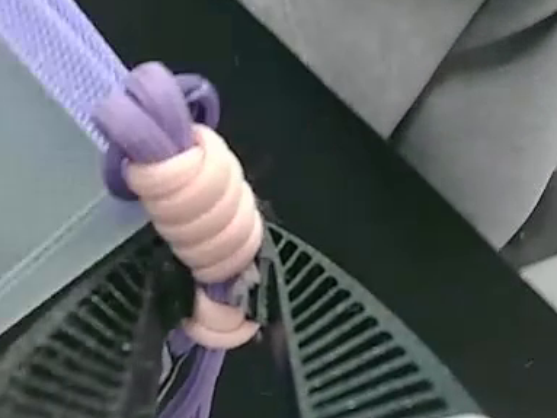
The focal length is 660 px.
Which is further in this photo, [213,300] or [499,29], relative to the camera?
[499,29]

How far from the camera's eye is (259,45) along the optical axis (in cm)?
36.4

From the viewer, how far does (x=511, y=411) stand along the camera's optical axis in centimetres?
35.5

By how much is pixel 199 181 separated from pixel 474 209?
1.093ft

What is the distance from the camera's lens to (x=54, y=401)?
0.090 meters

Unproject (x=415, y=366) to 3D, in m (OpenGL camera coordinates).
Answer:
(0.019, -0.022, -0.095)

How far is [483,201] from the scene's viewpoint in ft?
1.349

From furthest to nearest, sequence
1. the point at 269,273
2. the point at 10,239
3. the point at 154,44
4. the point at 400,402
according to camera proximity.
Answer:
the point at 154,44, the point at 10,239, the point at 269,273, the point at 400,402

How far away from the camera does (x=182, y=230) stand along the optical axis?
4.45 inches

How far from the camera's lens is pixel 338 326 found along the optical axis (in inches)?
4.10

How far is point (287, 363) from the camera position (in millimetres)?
101

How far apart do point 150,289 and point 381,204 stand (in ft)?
0.872

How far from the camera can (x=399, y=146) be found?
0.418m

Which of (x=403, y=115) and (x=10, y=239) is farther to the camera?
(x=403, y=115)

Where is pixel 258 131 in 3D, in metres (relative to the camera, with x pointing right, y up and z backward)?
(-0.011, 0.040, -0.339)

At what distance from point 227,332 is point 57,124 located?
0.171m

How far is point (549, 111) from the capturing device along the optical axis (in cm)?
36.5

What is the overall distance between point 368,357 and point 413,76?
0.306m

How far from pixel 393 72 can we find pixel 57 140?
0.202m

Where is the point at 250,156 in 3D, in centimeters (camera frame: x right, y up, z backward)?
(-1.4, 2.6, -33.0)

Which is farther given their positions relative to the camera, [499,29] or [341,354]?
[499,29]

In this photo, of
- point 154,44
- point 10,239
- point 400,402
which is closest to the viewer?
point 400,402

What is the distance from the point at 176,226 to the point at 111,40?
8.98 inches
